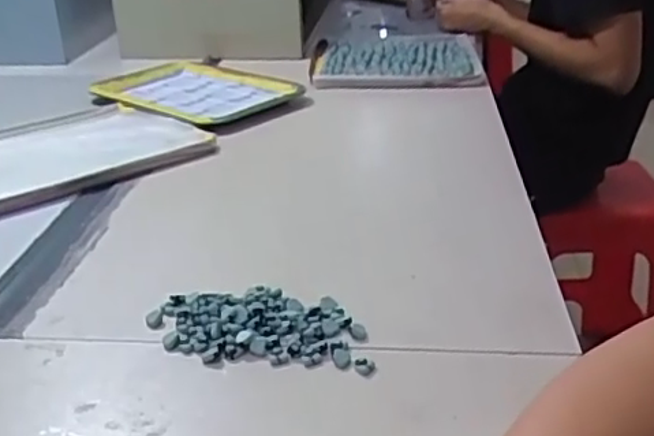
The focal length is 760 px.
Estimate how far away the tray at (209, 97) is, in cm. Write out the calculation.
Edges: (90, 88), (304, 90)
Physical span ≈ 28.2 cm
Apparent span = √((304 − 90)² + (90 − 88)²) = 214 px
Depth = focal length × physical span / apparent span = 760 × 28.2 / 214 = 100.1 cm
